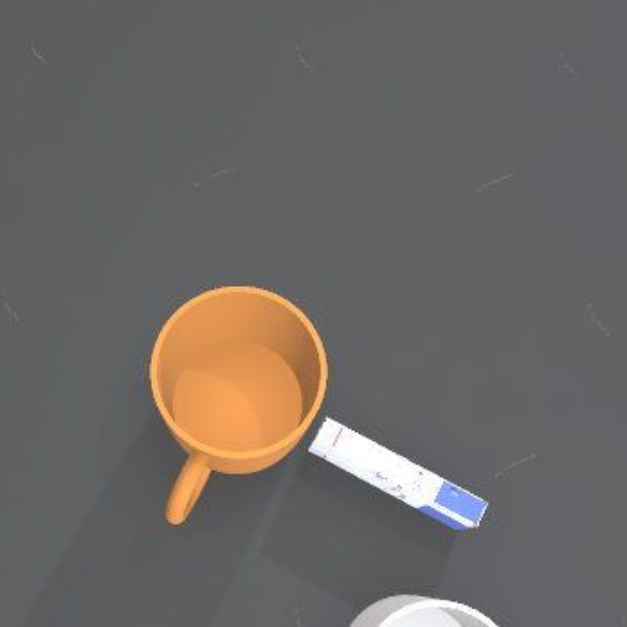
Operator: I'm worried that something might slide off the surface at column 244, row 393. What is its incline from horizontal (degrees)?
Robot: 0 degrees
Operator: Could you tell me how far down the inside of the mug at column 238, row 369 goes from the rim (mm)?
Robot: 93 mm
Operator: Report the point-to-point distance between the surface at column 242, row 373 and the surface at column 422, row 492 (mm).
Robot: 134 mm
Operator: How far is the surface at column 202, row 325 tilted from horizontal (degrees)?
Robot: 89 degrees
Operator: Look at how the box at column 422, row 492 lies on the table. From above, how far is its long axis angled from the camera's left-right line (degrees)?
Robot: 27 degrees
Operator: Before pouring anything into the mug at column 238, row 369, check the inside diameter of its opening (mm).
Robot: 86 mm
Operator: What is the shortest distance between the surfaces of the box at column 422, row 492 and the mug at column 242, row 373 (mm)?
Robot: 7 mm
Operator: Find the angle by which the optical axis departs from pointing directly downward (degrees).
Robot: 18 degrees
